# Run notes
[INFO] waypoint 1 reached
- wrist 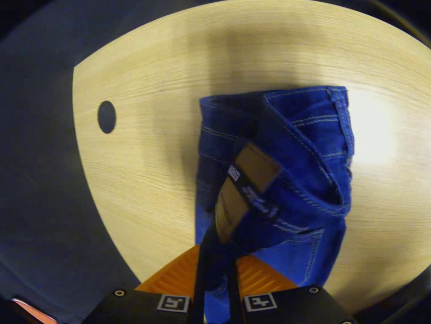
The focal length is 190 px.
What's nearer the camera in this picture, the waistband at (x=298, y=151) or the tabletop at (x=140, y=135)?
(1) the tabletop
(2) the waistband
2

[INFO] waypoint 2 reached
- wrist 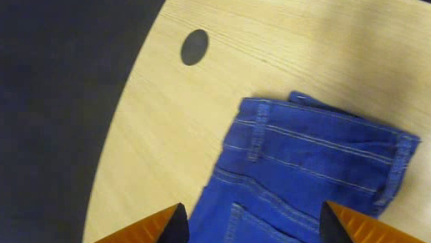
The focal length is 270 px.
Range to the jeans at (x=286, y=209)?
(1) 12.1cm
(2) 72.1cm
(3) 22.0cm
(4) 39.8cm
3

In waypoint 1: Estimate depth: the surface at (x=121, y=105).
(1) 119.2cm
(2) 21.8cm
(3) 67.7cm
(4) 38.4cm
2

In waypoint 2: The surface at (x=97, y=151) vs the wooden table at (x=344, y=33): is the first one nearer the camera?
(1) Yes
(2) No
2

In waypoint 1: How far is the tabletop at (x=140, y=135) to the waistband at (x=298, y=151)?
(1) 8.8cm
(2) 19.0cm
2

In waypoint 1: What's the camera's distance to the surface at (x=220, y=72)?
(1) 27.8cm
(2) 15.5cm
2

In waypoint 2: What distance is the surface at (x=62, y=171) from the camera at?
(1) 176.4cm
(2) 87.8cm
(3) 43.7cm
3

